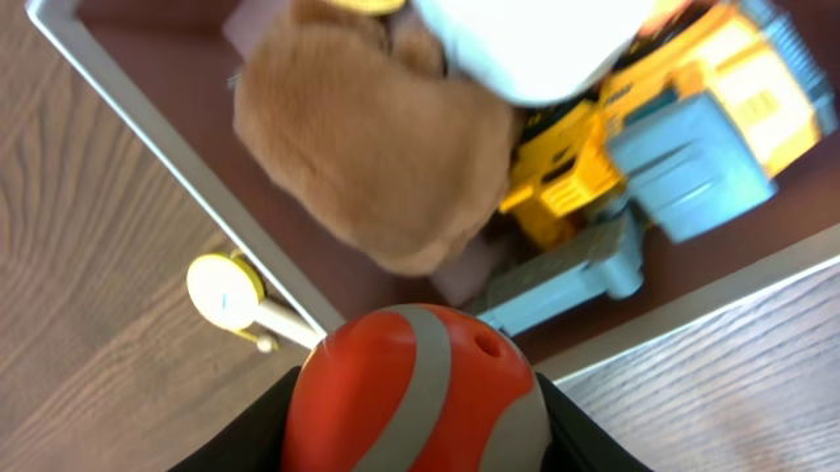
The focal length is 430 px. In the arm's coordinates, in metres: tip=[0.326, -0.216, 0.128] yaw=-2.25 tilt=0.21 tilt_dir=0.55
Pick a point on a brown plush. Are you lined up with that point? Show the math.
Brown plush: pixel (381, 137)
Spot straight below the gripper: (457, 259)
Offset right in the image ≈ -0.022 m
Offset up in the image ≈ 0.046 m
Image right, in the arm's axes = (cos(yaw), sin(yaw)) = (cos(-2.25), sin(-2.25)) = (-0.628, -0.778)
Image up, in the arm's axes = (-sin(yaw), cos(yaw)) = (0.778, -0.628)
Move = offset right × image right + offset up × image up = -0.022 × (-0.628, -0.778) + 0.046 × (0.778, -0.628) = (0.050, -0.012) m
New position = tip + move = (0.326, -0.216) + (0.050, -0.012) = (0.376, -0.228) m
Distance to move = √(0.050² + (-0.012)²) = 0.051 m
Lined up (within 0.02 m)? 0.051 ≥ 0.02, so no
